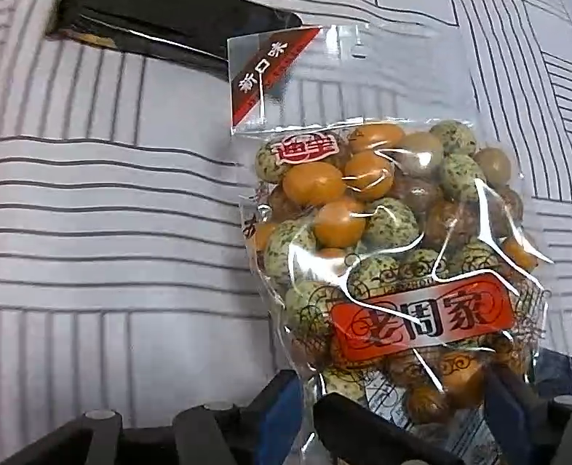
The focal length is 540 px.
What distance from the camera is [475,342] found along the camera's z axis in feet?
0.482

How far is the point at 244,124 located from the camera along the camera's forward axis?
16.8 centimetres

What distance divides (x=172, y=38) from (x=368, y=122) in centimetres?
13.1

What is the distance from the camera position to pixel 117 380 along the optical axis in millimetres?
197

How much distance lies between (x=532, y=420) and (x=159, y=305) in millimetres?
153

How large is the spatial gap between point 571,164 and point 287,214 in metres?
0.258

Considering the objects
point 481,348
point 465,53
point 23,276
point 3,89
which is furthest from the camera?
point 465,53

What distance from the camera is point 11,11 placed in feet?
0.784

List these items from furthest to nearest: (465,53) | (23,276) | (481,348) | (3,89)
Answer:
1. (465,53)
2. (3,89)
3. (23,276)
4. (481,348)

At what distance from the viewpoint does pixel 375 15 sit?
0.319 m

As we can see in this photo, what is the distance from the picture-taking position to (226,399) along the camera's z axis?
208mm

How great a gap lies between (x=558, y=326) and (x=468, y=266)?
159mm

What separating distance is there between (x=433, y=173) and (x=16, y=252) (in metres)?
0.162

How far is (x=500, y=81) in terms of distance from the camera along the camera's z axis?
1.101 ft

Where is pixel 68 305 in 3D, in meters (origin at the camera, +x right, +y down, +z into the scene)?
(-0.087, 0.028, 0.202)

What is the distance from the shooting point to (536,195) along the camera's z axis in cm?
30.6

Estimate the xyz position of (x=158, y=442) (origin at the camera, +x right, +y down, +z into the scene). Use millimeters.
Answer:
(-26, 39, 97)

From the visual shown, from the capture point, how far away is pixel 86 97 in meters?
0.236

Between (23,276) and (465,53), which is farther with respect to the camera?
(465,53)

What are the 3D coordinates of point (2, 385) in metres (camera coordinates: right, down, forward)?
(-0.111, 0.056, 0.183)

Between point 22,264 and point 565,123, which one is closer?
point 22,264

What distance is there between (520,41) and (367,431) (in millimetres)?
348

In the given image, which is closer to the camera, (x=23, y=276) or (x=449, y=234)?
(x=449, y=234)
